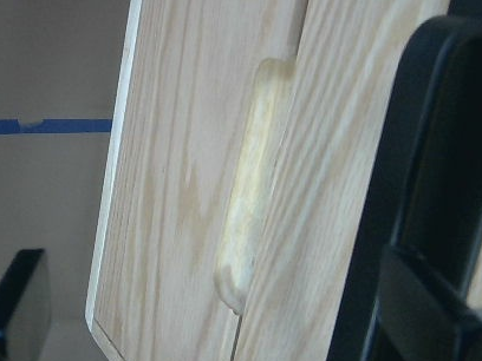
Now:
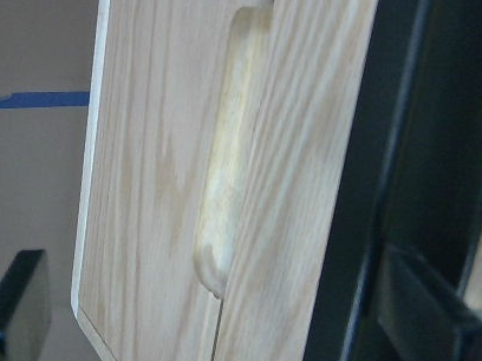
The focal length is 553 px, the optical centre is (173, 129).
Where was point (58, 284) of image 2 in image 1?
[74, 298]
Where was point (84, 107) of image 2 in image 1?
[107, 134]
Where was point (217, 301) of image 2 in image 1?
[236, 317]
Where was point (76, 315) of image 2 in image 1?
[90, 327]
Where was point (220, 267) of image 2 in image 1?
[238, 286]
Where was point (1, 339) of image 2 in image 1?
on the gripper
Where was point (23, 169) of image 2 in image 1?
[48, 189]
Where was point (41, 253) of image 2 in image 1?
on the gripper
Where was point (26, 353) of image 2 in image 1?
on the gripper
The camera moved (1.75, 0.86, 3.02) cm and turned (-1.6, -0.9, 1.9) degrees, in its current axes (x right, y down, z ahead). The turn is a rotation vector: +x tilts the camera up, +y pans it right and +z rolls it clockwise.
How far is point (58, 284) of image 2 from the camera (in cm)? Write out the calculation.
Match in image 1: (74, 298)
Lens distortion: small
With the camera's turn undone = (74, 298) rotated by (1.6, 0.9, -1.9) degrees = (89, 284)
Shift in x = 89 − 58 = 31 px
Pixels from centre = 89 − 173 = -84 px
Depth = (focal length × move right − pixels from centre × move ahead) / shift = (553 × 1.75 − (-84) × 3.02) / 31 = (967.75 − (-253.68)) / 31 = 1221.43 / 31 = 39.4 cm
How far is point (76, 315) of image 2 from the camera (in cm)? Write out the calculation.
Match in image 1: (90, 327)
Lens distortion: small
With the camera's turn undone = (90, 327) rotated by (1.6, 0.9, -1.9) degrees = (106, 312)
Shift in x = 106 − 76 = 30 px
Pixels from centre = 106 − 173 = -67 px
Depth = (focal length × move right − pixels from centre × move ahead) / shift = (553 × 1.75 − (-67) × 3.02) / 30 = (967.75 − (-202.34)) / 30 = 1170.09 / 30 = 39.0 cm
